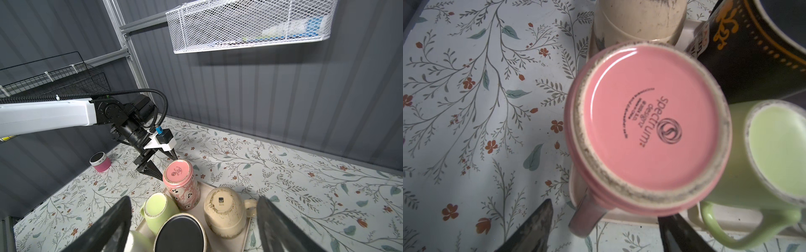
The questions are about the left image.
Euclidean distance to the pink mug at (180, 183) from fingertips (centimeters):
27.2
